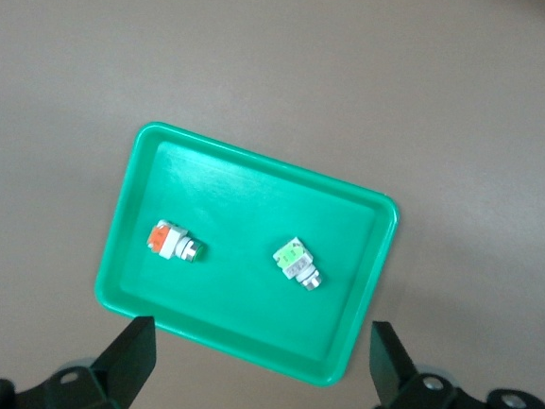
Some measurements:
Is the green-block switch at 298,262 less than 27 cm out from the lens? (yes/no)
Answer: no
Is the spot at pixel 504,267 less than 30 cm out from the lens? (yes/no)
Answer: no
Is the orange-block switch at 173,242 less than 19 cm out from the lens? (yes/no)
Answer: no
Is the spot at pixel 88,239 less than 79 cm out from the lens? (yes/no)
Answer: yes
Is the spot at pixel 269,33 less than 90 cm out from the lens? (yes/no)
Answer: yes
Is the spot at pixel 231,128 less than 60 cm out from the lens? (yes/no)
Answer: yes
